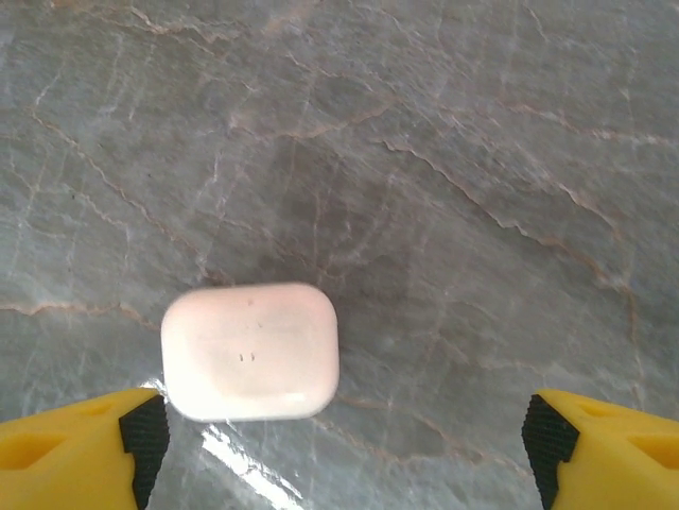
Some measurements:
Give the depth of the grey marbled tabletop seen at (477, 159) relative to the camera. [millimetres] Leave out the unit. 152
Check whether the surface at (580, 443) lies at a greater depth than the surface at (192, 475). No.
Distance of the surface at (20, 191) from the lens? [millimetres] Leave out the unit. 163
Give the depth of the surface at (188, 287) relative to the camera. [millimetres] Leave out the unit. 156
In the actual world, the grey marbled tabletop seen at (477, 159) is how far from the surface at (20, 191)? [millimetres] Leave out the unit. 178
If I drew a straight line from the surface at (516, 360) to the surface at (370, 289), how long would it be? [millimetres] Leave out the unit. 58
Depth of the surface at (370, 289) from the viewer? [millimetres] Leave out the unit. 152
